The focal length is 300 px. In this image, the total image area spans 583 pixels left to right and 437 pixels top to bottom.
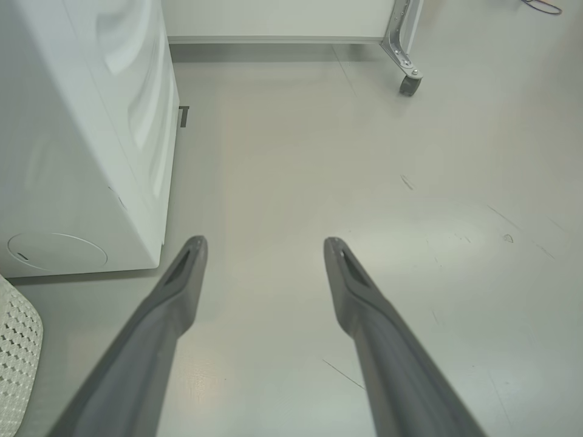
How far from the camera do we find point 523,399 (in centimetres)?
39.6

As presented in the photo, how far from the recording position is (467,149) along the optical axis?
69.5 cm

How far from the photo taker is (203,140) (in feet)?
2.01

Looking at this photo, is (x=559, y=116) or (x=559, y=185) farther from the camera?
(x=559, y=116)

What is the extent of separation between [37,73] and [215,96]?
0.59 meters

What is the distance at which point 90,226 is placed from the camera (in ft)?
0.97

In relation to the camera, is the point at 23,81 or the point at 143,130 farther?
the point at 143,130

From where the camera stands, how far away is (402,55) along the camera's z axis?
0.82 m

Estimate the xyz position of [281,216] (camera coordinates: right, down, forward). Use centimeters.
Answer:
(-1.9, -0.3, 51.7)

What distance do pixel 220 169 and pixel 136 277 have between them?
25.5 centimetres

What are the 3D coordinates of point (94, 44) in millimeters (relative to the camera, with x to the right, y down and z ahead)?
(-163, -145, 225)

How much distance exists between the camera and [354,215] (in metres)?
0.54

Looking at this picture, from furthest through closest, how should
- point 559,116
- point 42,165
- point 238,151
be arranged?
point 559,116 → point 238,151 → point 42,165

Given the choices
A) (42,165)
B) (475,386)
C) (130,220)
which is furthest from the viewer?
(475,386)

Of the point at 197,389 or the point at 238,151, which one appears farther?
the point at 238,151

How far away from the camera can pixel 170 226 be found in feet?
1.56

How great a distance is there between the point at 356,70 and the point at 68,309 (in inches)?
34.63

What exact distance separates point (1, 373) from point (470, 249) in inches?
25.31

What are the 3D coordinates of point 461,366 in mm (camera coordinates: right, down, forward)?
(216, 190, 410)

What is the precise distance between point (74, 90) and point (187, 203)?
32.2 cm

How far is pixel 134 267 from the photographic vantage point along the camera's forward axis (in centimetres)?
38.6

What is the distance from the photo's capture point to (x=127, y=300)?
1.287ft

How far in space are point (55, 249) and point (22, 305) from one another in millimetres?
72
